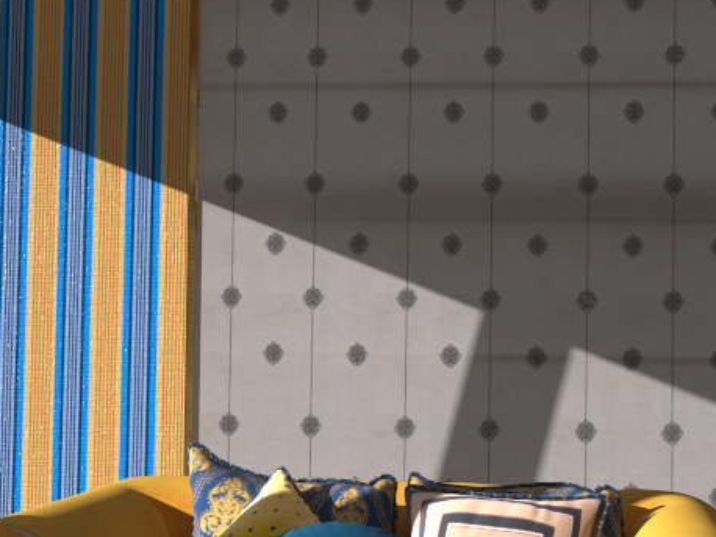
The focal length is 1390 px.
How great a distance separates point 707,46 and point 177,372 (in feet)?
7.51

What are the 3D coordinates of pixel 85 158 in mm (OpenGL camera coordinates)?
(-1028, 416, -5283)

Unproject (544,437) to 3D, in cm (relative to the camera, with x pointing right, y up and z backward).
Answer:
(68, -62, -502)

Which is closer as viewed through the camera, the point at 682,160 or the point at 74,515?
the point at 74,515

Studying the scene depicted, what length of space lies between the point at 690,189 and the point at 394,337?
1.20 m

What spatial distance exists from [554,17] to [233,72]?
47.8 inches

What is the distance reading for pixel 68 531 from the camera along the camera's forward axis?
10.6ft

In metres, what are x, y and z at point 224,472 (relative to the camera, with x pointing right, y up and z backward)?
(-0.35, -0.53, -3.64)

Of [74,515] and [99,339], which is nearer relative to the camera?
[74,515]

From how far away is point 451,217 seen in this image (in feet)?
16.8

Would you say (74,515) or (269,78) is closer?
(74,515)

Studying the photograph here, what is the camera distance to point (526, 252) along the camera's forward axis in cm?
506

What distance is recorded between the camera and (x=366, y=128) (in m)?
5.17

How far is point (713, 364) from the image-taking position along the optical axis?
495 centimetres

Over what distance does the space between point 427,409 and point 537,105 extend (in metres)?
1.19

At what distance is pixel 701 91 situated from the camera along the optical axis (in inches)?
197

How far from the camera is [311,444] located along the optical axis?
5136 mm

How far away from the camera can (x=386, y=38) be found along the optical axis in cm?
518

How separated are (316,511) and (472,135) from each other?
2.02 meters

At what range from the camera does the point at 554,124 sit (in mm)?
5070

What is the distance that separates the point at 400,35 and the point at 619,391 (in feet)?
5.07
